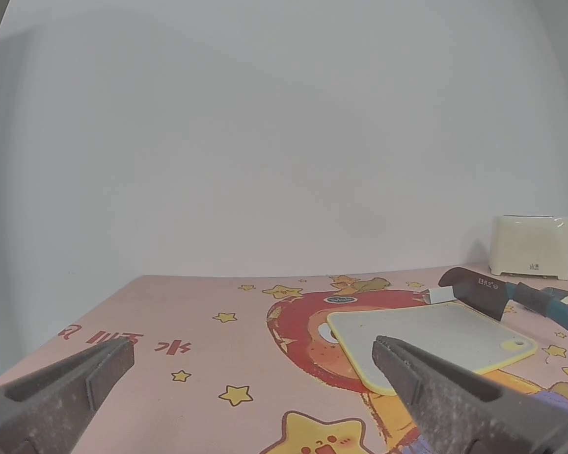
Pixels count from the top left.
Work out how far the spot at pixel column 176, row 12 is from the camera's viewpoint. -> 0.542 meters
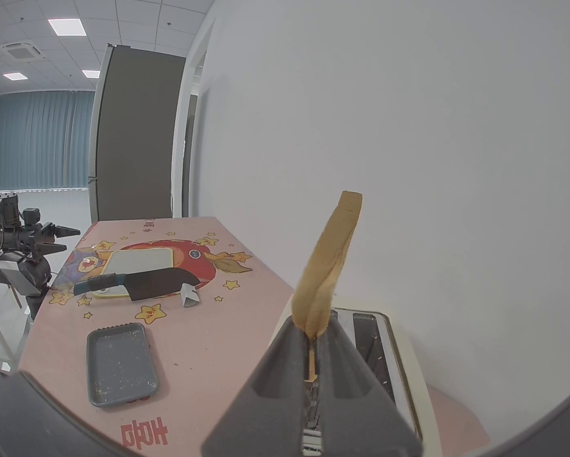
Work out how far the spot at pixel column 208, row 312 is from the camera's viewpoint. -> 0.422 meters
